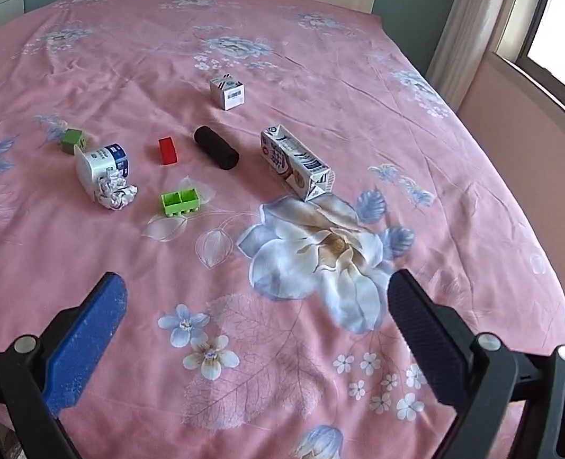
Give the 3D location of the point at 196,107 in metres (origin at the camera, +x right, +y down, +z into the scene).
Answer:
(-0.161, -0.226, 0.562)

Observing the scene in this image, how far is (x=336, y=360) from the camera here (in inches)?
12.32

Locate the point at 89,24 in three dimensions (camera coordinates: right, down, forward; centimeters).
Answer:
(-70.8, -73.6, 86.1)

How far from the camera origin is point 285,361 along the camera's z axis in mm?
299

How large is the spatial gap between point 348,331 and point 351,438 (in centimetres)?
11.8

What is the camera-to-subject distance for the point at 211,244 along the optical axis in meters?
0.365

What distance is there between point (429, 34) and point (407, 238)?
6.722 ft

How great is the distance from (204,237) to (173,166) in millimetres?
146

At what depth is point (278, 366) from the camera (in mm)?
295

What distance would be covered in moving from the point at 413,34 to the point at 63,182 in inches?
88.08

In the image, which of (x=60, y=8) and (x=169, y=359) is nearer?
(x=169, y=359)

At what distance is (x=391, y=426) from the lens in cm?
27.2

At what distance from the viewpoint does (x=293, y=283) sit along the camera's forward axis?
0.357 metres

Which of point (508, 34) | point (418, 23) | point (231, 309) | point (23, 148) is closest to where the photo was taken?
point (231, 309)

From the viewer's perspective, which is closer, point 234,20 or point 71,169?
point 71,169

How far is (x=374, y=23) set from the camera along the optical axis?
1557 millimetres

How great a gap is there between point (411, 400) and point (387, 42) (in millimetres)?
1517

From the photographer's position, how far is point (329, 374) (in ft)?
0.991

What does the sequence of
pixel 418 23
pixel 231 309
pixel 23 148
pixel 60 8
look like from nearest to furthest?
pixel 231 309
pixel 23 148
pixel 60 8
pixel 418 23

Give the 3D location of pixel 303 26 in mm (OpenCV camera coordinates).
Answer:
(101, -836, 1163)

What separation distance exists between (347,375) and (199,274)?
0.187m

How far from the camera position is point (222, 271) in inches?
13.57
